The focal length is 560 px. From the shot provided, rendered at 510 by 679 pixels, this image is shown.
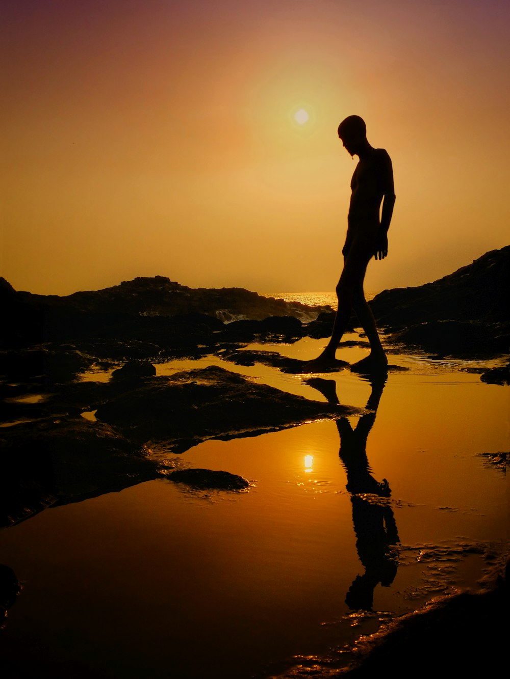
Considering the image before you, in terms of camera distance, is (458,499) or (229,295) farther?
(229,295)

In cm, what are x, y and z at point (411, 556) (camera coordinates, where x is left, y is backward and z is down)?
(-55, -199, 77)

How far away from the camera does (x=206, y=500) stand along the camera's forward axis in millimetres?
2555

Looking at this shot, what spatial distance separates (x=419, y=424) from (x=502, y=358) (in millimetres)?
4207

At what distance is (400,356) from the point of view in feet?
27.5

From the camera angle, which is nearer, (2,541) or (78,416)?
(2,541)

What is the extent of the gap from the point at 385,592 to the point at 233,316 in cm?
2087

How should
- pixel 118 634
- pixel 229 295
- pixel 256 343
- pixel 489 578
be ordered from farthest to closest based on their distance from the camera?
1. pixel 229 295
2. pixel 256 343
3. pixel 489 578
4. pixel 118 634

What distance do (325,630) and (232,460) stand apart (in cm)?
170

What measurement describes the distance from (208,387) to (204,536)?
2.65 m

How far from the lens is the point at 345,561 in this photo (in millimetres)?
1964

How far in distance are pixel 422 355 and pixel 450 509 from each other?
616 centimetres

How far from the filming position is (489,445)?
11.2 ft

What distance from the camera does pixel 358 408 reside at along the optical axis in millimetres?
4637

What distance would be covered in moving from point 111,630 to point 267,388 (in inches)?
133

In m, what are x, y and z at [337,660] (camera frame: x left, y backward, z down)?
(-0.21, -1.44, 0.83)

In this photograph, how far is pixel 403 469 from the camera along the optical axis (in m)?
3.00

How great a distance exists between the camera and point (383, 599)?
171 centimetres

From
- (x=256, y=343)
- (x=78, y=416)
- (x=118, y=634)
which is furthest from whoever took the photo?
(x=256, y=343)

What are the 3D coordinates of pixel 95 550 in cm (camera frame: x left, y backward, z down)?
(58, -203, 77)

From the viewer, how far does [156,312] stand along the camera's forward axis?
66.9 feet

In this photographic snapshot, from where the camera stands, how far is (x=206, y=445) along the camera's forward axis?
3588mm

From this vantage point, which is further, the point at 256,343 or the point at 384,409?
the point at 256,343
